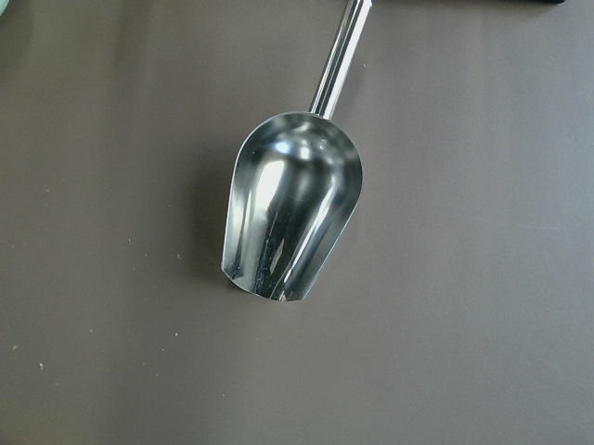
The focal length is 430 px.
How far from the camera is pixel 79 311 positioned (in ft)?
1.15

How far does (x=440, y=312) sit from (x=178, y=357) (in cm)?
21.4

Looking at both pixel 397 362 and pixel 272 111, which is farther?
pixel 272 111

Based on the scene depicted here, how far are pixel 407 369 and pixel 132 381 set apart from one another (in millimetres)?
221

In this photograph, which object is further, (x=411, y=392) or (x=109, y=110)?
(x=109, y=110)

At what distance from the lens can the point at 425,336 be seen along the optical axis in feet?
1.13

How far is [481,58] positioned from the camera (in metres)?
0.36

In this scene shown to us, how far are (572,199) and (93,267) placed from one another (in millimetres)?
398

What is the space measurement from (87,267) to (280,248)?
162 millimetres

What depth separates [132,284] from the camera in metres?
0.35

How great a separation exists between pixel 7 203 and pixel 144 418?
8.36 inches

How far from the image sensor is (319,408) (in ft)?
1.11

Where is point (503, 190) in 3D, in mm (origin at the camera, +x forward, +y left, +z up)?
(354, -169, 25)

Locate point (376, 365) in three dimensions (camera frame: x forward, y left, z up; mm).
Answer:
(342, -62, -116)

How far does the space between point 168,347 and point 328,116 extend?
222 millimetres

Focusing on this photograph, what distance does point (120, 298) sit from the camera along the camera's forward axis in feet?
1.15

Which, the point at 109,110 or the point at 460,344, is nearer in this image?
the point at 460,344

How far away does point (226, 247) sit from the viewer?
0.33m

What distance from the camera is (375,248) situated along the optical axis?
35.1cm

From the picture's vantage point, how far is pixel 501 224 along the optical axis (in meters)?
0.35

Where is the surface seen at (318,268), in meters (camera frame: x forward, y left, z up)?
(0.328, -0.016, -0.036)
